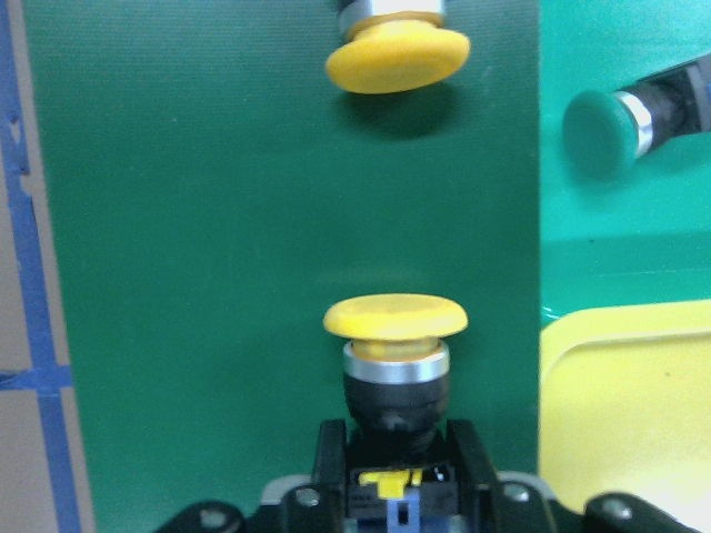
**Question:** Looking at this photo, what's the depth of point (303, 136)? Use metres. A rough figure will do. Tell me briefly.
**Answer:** From where the picture was taken, point (303, 136) is about 0.15 meters away.

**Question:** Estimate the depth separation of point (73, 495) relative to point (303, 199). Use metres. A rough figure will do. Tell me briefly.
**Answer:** Point (73, 495) sits deeper in the scene than point (303, 199), by 0.08 meters.

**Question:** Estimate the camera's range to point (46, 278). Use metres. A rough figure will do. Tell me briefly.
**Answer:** Seen from the camera, point (46, 278) lies at a depth of 0.22 meters.

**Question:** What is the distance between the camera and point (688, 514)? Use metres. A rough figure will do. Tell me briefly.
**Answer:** In camera coordinates, point (688, 514) has a depth of 0.27 meters.

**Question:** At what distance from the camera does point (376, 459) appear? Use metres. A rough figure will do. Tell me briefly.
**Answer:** The depth of point (376, 459) is 0.13 meters.

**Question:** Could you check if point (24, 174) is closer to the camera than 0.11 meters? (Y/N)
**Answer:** N

